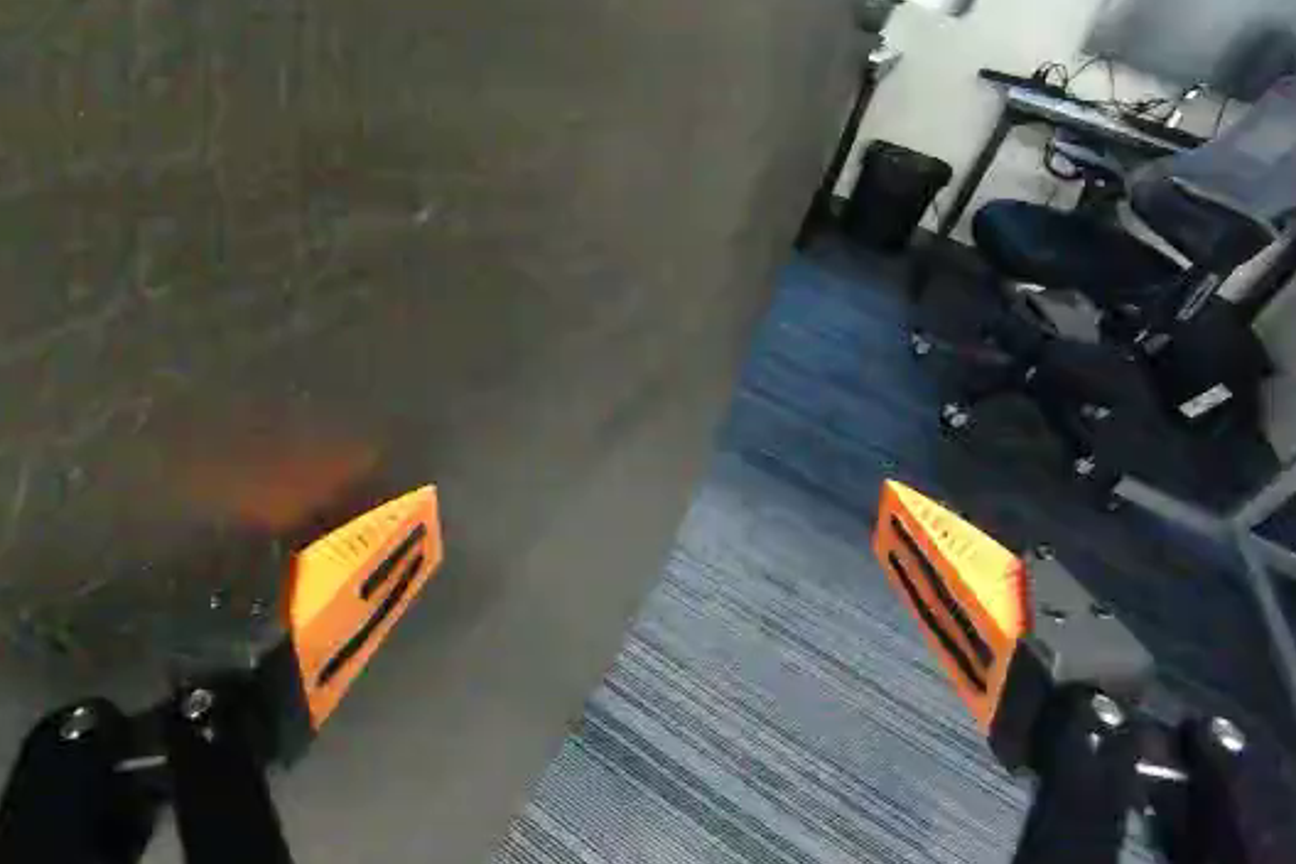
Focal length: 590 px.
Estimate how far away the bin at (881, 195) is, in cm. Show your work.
Real size ≈ 33.2 cm
Endpoints: (855, 183), (925, 215)
Size in the image = √((925 - 855)² + (215 - 183)²) = 77 px
Depth = focal length × real size / size in the image = 590 × 33.2 / 77 = 254.4 cm
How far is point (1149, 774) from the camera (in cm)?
9.9
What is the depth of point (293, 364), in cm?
12.6
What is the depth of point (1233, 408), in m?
1.98
